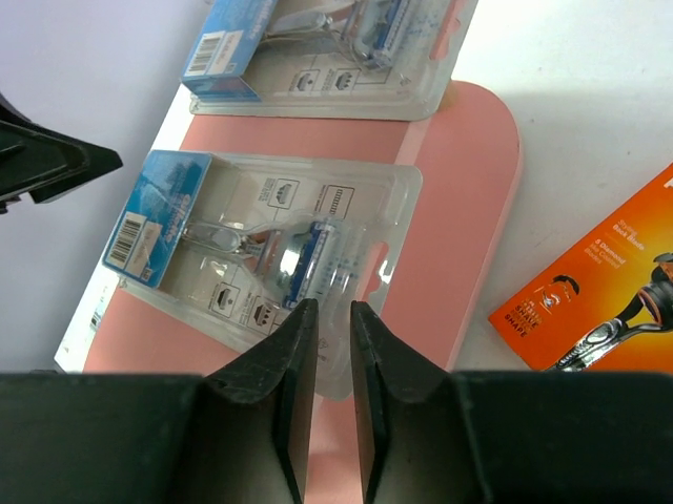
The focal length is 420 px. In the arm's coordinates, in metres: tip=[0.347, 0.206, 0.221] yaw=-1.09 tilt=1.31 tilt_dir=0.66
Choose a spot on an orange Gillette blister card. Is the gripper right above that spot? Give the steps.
Orange Gillette blister card: pixel (596, 312)
Spot straight below the gripper: (486, 364)
Error right in the picture ≈ 0.080 m
Error up in the picture ≈ 0.026 m
Picture right, in the arm's axes = (cos(yaw), sin(yaw)) = (cos(-1.09), sin(-1.09)) = (0.462, -0.887)
Picture up, in the arm's axes = (-sin(yaw), cos(yaw)) = (0.887, 0.462)
Move = error right × picture right + error up × picture up = 0.080 × (0.462, -0.887) + 0.026 × (0.887, 0.462) = (0.060, -0.059) m
New position = tip + move = (0.347, 0.206) + (0.060, -0.059) = (0.407, 0.147) m
Distance to move = √(0.060² + (-0.059)²) = 0.084 m
Lined up (within 0.02 m)? 0.084 ≥ 0.02, so no
